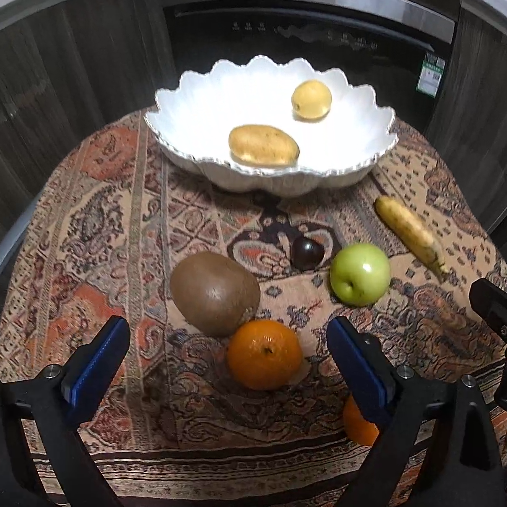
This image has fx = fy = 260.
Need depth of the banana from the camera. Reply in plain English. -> Estimated at 192 mm.
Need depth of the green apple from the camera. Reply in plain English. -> Estimated at 161 mm.
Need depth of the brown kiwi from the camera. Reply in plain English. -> Estimated at 156 mm.
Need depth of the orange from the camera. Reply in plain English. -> Estimated at 140 mm.
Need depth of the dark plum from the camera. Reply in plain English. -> Estimated at 196 mm.
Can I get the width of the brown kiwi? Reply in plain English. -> About 50 mm, judging by the image.
